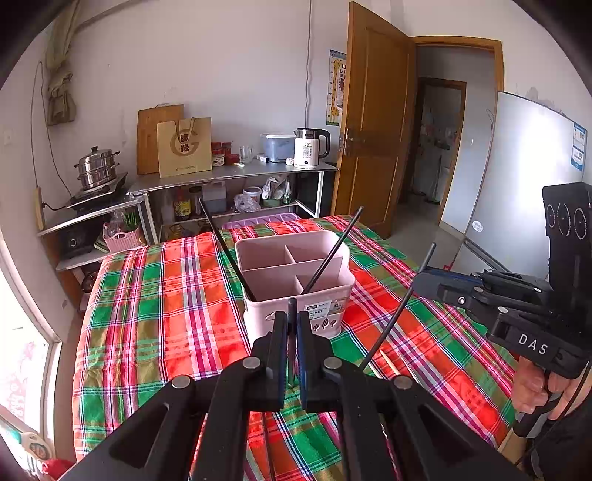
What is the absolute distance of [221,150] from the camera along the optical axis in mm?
1325

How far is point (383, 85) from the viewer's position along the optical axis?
44.86 inches

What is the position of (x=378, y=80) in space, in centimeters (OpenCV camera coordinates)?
(57.5, -120.4, 109.5)

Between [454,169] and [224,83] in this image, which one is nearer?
[224,83]

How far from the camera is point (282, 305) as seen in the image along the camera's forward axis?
0.888 feet

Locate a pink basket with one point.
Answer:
(296, 285)

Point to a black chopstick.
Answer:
[292, 335]

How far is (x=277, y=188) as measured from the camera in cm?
157.0

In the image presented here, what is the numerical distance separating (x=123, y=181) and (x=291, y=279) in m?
1.322

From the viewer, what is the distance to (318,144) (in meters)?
1.189

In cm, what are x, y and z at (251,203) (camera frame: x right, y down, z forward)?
(-28.4, -37.5, 149.7)

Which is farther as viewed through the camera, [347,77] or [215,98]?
[215,98]

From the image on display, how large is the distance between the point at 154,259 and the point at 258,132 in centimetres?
129.7

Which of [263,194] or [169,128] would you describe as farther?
[263,194]

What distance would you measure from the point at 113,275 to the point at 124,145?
1.198 metres

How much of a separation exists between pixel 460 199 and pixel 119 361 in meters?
3.175

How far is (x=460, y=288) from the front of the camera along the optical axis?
0.389ft

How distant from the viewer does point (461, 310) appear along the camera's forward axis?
1.275 feet

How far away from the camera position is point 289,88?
4.298ft
